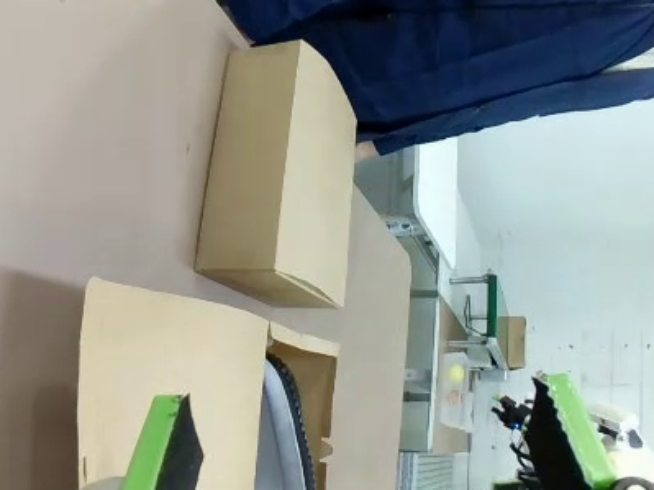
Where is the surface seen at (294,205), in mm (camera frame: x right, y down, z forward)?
(-30, -37, 552)

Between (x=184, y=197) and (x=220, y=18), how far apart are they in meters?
0.205

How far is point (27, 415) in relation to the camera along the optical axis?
357mm

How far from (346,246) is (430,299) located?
1.592 meters

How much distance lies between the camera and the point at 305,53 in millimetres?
578

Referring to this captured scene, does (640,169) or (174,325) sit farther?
(640,169)

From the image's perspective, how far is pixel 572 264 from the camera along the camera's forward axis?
11.741 ft

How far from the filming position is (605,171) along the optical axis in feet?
10.088

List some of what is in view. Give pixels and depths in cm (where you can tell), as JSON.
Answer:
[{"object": "pouch", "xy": [284, 471], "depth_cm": 52.0}, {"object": "box", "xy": [176, 389]}]

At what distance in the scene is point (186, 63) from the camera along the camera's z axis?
0.541 m

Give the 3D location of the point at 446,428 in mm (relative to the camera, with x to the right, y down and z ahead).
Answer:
(481, 739, 2288)

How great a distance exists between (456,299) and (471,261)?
256mm

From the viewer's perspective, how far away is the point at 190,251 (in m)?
0.548

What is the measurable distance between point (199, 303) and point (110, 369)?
9.2cm

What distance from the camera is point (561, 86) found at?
0.825 metres

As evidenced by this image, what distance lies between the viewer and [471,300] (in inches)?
96.93

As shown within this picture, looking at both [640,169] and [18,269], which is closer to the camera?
[18,269]

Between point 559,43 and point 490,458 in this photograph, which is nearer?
point 559,43
